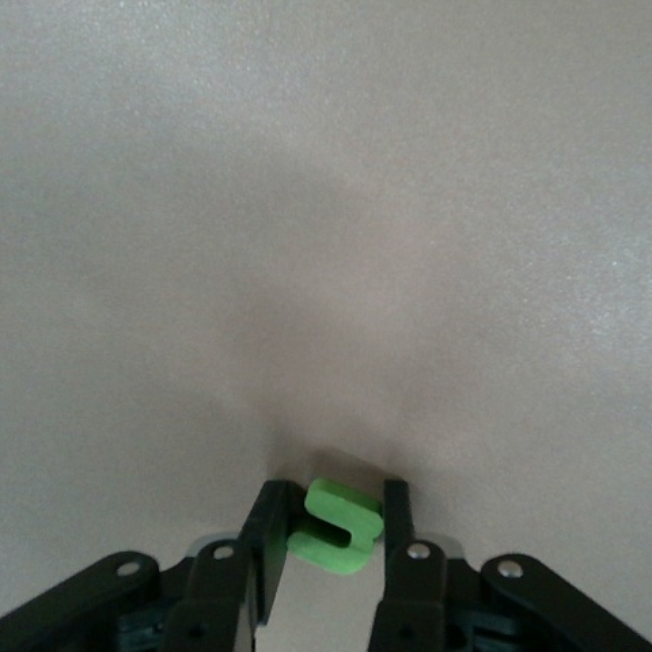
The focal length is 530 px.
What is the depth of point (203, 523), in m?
0.158
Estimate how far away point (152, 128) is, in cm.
14.0
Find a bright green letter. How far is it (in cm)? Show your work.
Position in the image: (340, 527)
Endpoints: (322, 567), (354, 489)
Size in the image = √((354 - 322)² + (567 - 489)²) = 84 px
Real size ≈ 2.5 cm
Distance from the camera = focal length × real size / size in the image = 530 × 2.5 / 84 = 15.8 cm
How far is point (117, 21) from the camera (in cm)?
13.6
